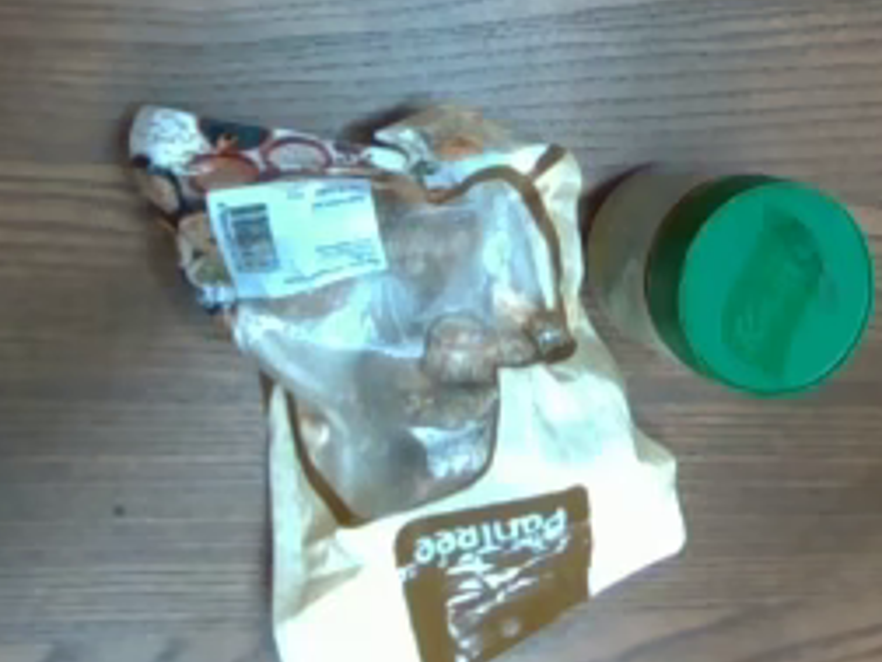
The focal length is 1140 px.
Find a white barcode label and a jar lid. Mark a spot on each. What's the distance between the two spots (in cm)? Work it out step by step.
White barcode label: pixel (292, 225), depth ~ 34.6 cm
Jar lid: pixel (757, 260), depth ~ 34.1 cm
Offset in the image plane ~ 14.1 cm
Depth offset = 34.6 - 34.1 = 0.5 cm
Straight-line distance = sqrt(offset in the image plane**2 + depth offset**2) = sqrt(14.1**2 + 0.5**2) = 14.1 cm
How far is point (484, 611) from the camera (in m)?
0.394
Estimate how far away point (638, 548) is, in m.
0.414
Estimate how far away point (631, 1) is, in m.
0.411
